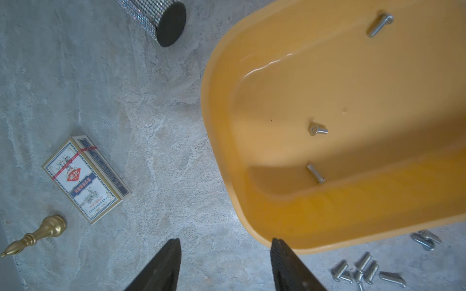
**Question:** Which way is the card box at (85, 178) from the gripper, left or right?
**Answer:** left

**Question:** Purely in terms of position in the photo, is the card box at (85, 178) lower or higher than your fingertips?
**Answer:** higher

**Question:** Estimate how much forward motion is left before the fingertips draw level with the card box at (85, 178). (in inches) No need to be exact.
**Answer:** 4

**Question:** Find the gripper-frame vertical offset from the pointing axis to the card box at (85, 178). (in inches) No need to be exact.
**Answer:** 1 down

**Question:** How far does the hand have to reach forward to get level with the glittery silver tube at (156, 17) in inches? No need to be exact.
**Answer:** 4

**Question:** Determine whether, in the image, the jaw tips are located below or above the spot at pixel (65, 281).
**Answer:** above

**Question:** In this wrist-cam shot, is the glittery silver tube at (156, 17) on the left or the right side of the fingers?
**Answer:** left

